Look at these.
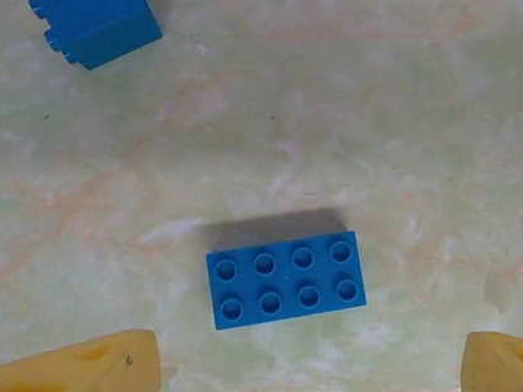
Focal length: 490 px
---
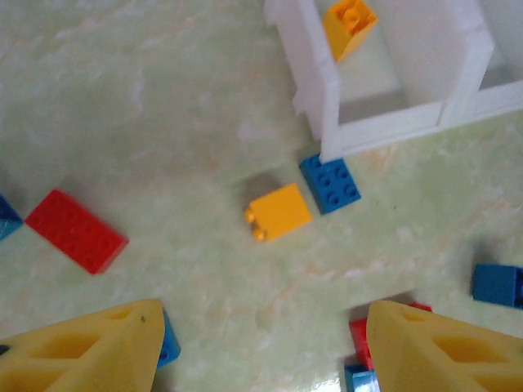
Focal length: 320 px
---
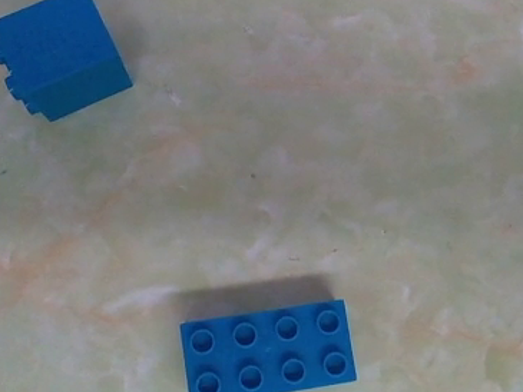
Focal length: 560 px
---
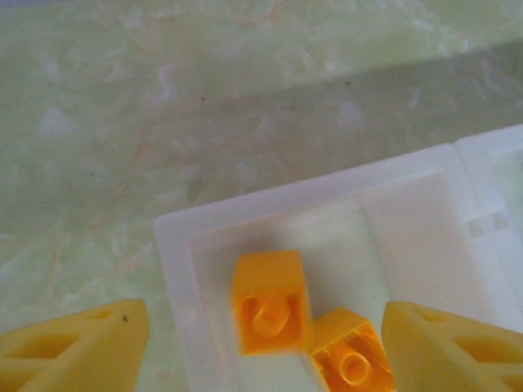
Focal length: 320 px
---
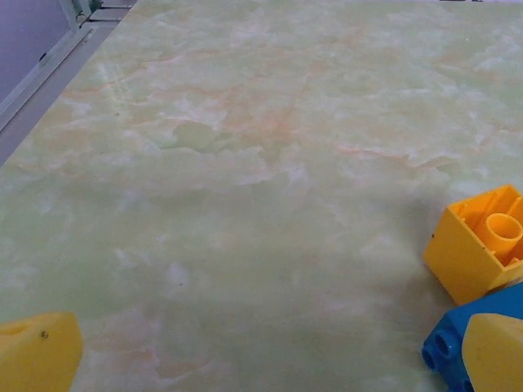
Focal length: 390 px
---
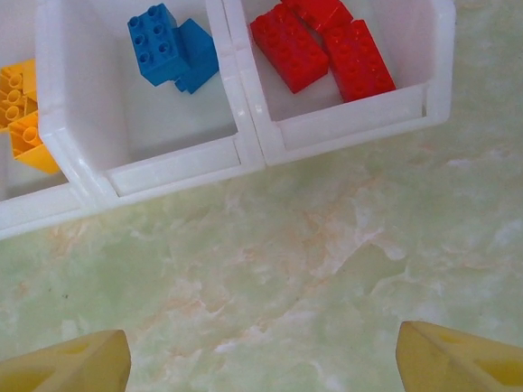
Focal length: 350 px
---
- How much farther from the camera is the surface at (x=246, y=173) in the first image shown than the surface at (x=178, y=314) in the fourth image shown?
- 12.6 centimetres
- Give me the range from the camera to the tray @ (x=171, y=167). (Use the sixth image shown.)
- 23.7 centimetres
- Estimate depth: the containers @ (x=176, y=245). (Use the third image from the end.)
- 10.9 centimetres
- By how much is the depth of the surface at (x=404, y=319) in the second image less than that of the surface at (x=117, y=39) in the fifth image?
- 26.2 centimetres
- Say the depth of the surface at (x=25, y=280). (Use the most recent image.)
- 28.1 centimetres
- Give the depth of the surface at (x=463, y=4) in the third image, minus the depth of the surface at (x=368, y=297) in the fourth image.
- 7.8 centimetres
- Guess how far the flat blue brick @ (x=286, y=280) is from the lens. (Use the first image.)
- 20.8 centimetres
